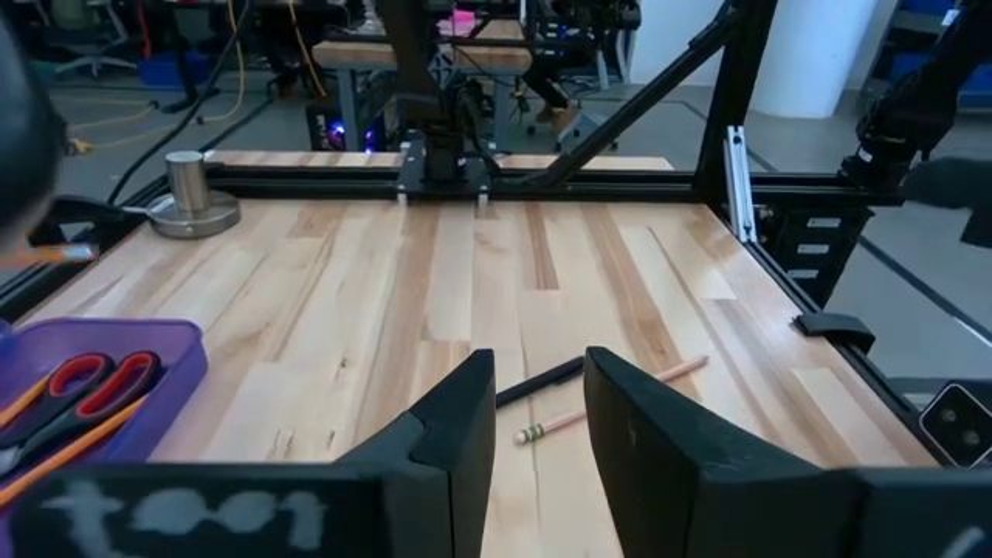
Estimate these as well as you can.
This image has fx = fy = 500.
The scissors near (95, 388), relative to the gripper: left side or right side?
left
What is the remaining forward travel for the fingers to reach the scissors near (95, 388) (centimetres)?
Looks like 21.6 cm.
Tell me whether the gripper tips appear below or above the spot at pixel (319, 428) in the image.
In the image, the gripper tips are above the spot at pixel (319, 428).
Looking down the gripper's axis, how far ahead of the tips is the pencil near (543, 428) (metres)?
0.203 m from the fingertips.
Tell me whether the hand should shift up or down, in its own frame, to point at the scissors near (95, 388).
You'd move down.
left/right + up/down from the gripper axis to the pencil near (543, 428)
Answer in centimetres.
Go 2.0 cm right and 16.2 cm down.
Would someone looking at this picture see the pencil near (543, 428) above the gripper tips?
No.
